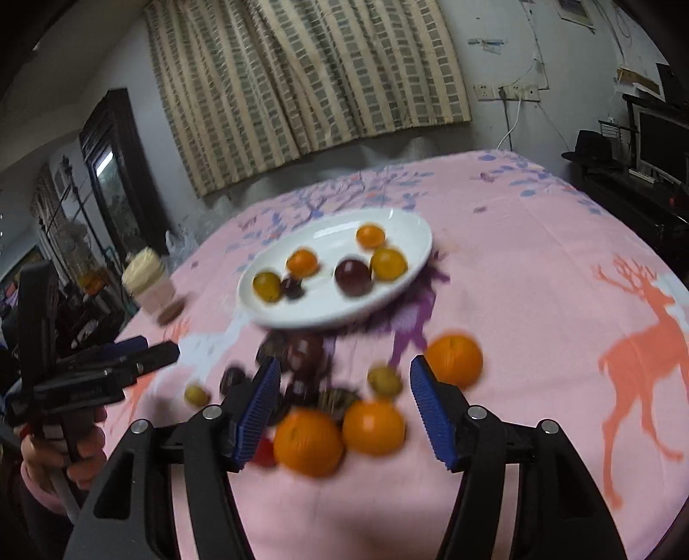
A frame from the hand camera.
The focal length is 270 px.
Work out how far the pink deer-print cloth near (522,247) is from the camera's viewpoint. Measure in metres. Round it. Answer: roughly 0.27 metres
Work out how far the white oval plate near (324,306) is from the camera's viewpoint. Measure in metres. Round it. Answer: roughly 0.29 metres
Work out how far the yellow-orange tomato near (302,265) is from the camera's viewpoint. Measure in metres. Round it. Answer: roughly 0.34 metres
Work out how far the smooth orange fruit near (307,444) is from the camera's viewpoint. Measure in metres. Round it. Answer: roughly 0.14 metres
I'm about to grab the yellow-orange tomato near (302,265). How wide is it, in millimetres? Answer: roughly 39 millimetres
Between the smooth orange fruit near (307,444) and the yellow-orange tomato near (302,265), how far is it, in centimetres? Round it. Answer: roughly 24 centimetres
